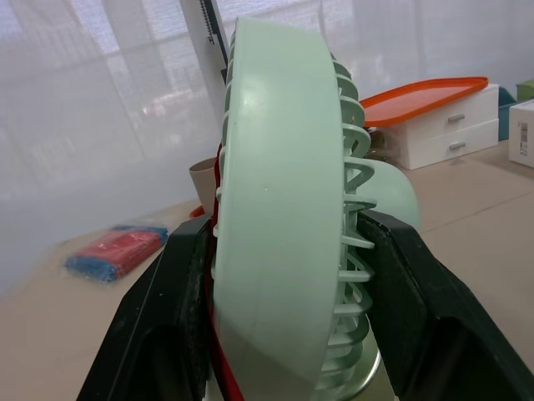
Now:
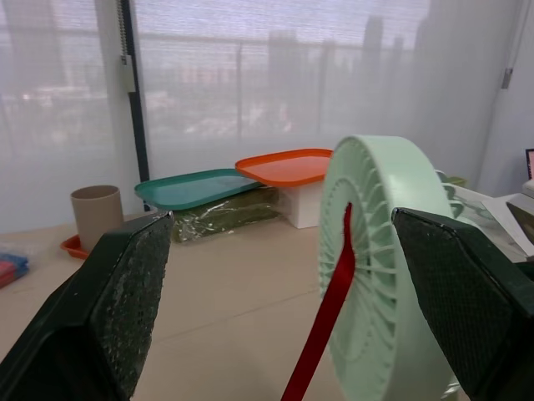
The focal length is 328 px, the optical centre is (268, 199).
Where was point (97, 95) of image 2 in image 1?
[198, 94]
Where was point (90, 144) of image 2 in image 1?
[201, 138]
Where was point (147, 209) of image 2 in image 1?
hidden
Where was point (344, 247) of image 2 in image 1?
moved
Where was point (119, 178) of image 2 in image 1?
hidden
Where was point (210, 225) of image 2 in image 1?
hidden
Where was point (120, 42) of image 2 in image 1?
[207, 37]
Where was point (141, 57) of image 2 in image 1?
[227, 45]
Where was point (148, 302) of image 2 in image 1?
on the gripper
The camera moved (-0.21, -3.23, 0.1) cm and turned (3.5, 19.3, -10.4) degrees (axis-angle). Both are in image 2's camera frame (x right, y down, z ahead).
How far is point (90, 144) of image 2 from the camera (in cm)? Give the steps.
In image 1: (201, 138)
Lens distortion: small
With the camera's turn undone = (201, 138) rotated by (-3.5, -19.3, 10.4) degrees = (87, 129)
Shift in y = 129 - 144 = -15 px
Pixels from centre = 129 - 199 = -70 px
Depth = (focal length * move down - pixels from centre * move ahead) / shift = (328 * (-3.23) - (-70) * 0.1) / (-15) = (-1059.44 - (-7)) / (-15) = -1052.44 / (-15) = 70.2 cm
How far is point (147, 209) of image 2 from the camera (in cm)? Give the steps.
In image 1: hidden, so can't triangulate
Depth by eye ~ 78.3 cm
